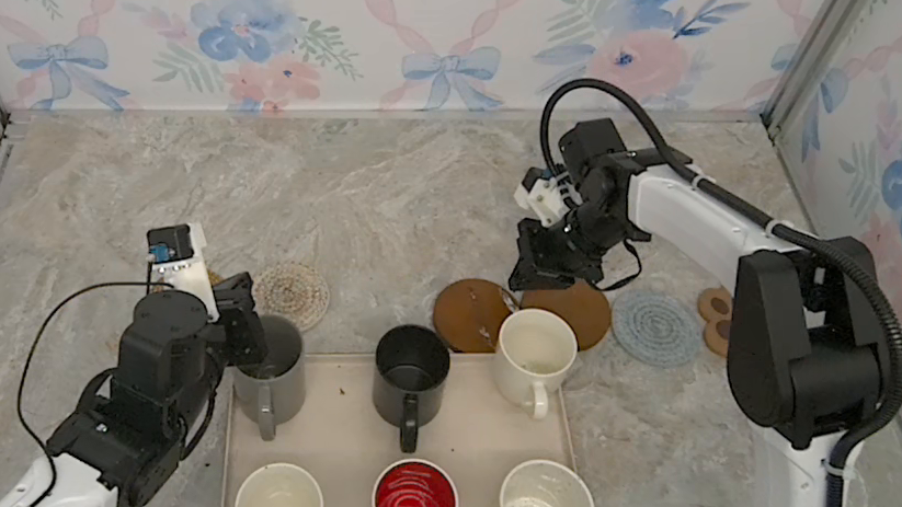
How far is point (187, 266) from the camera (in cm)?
72.3
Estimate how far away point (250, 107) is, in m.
1.262
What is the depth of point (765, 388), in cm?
57.7
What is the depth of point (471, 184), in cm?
115.4
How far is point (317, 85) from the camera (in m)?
1.230
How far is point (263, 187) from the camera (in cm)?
114.5
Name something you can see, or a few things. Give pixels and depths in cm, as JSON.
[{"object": "beige serving tray", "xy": [479, 435], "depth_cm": 91.8}, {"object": "red inside white mug", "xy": [415, 500], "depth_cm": 85.4}]
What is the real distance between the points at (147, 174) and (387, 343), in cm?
46.9
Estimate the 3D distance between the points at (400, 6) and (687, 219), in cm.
55.4
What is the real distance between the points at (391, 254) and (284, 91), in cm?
32.4
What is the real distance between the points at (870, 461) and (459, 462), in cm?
45.3
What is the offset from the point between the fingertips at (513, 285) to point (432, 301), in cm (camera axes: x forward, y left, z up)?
2.6, 9.6, -2.3
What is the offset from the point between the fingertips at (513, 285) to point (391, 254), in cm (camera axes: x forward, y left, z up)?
7.3, 14.4, 3.3
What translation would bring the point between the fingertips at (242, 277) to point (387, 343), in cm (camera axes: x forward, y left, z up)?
5.3, -15.0, -7.6
